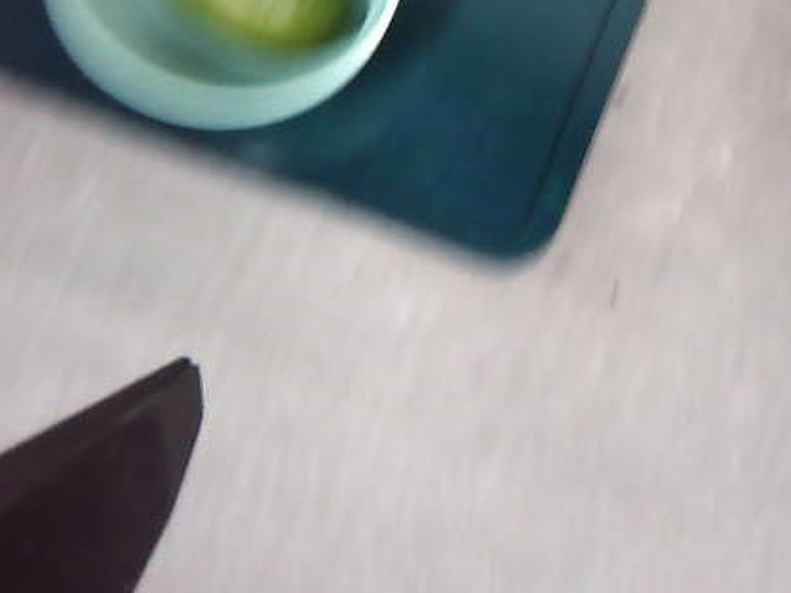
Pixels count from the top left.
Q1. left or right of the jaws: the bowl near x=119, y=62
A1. Left.

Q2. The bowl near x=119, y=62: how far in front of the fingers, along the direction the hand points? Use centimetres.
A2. 19cm.

